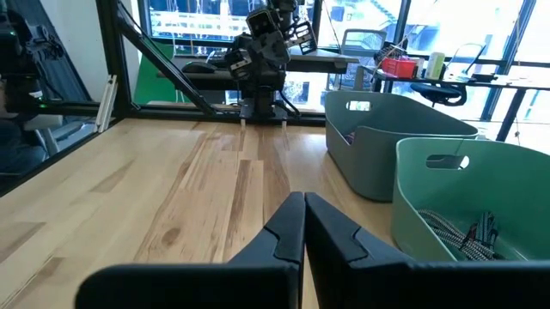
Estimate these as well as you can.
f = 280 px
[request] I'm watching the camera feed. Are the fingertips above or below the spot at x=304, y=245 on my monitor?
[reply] Above
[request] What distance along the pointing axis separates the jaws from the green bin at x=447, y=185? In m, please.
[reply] 0.235 m
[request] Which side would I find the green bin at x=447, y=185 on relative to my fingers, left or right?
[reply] Right
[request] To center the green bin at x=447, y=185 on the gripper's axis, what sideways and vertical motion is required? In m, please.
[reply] Right 0.211 m / down 0.113 m
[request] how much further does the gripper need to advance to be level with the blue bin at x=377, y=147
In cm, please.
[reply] 26.1 cm
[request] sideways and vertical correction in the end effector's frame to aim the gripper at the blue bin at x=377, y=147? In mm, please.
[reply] Right 121 mm / down 68 mm
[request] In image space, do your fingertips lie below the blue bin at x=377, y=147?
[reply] Yes
